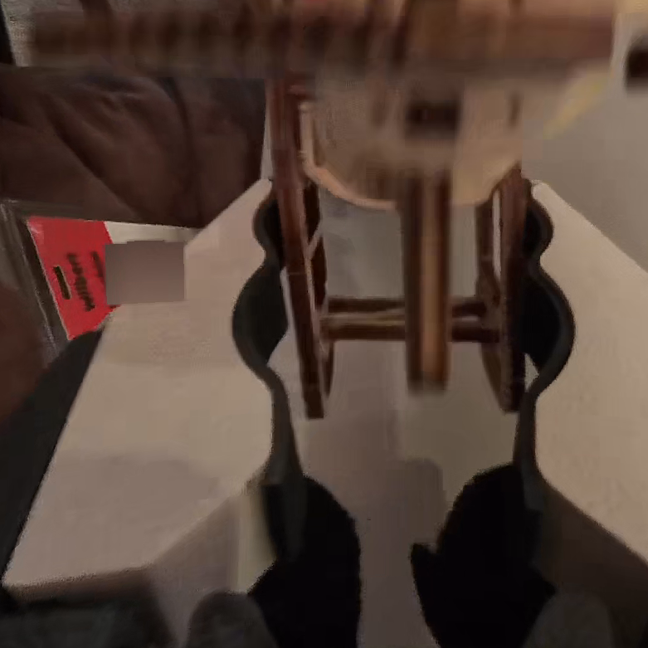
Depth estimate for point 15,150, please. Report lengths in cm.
Approx. 29.4 cm.

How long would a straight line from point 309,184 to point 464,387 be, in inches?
Approx. 4.8 in.

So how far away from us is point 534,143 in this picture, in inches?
Approx. 10.6 in.

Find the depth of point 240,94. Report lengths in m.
Approx. 0.319 m.

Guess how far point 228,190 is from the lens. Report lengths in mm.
Approx. 291 mm.

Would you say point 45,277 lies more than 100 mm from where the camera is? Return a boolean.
True

